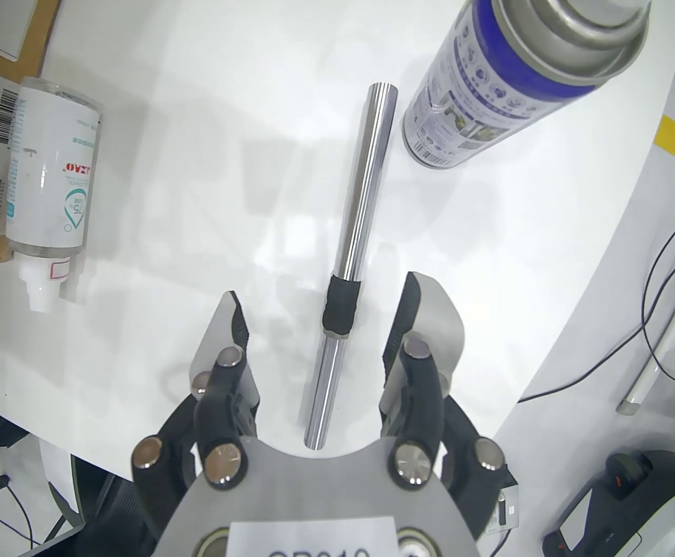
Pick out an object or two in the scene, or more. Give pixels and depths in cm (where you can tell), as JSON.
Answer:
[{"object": "spray can", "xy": [506, 85], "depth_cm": 6.2}, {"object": "metal rod", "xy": [364, 195], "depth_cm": 13.9}, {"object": "white bottle", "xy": [50, 174]}, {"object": "black band", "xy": [342, 306]}]

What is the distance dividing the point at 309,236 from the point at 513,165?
0.13 meters

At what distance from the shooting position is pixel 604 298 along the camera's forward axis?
72.9cm

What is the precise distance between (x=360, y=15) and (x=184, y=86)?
0.356ft

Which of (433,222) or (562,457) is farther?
(562,457)

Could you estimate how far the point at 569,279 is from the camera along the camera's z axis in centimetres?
15.6

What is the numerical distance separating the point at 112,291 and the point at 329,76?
20.0cm

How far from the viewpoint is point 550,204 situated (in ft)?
0.48

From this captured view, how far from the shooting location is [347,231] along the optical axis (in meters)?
0.14

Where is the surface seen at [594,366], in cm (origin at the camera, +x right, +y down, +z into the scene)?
(86.7, 27.5, 77.7)

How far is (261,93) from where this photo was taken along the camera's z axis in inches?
5.57

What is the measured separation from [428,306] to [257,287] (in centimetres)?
11.3

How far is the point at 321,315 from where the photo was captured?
17.1 centimetres

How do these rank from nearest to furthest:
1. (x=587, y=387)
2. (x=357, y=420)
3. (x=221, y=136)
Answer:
(x=221, y=136)
(x=357, y=420)
(x=587, y=387)

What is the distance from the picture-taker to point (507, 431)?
31.82 inches

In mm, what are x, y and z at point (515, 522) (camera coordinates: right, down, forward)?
(643, 825, 812)

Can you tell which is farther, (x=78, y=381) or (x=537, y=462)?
(x=537, y=462)

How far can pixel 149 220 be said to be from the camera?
0.533ft
